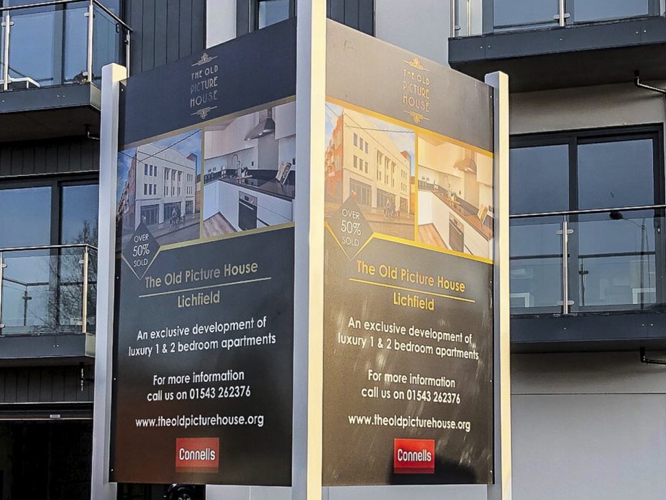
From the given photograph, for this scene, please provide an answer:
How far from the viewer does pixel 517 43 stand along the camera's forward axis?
1196 cm

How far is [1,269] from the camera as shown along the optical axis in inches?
541

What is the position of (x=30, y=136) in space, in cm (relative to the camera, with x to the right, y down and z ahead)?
(-404, -151, 1455)

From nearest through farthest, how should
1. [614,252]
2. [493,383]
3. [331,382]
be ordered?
1. [331,382]
2. [493,383]
3. [614,252]

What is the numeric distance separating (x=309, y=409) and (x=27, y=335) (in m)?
10.00

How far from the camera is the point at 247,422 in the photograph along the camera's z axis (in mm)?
4243

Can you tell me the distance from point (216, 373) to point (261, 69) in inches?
48.8

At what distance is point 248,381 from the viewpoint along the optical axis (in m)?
4.28

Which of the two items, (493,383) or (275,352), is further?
(493,383)

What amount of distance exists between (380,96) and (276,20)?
967cm

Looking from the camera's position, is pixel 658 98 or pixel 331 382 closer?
pixel 331 382

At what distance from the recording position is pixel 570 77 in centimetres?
1240

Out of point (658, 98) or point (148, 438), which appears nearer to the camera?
point (148, 438)

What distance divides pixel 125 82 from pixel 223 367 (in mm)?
1505

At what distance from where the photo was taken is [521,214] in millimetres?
12289

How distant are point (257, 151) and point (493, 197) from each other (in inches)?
48.7

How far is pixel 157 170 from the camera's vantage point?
189 inches

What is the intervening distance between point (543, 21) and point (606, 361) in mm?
3860

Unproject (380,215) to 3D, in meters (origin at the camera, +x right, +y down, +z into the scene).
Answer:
(0.19, -0.14, 4.45)

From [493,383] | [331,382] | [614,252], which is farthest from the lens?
[614,252]

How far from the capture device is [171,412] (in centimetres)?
459

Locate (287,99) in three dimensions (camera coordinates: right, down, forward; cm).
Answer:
(-18, -59, 429)

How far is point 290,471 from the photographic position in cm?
405
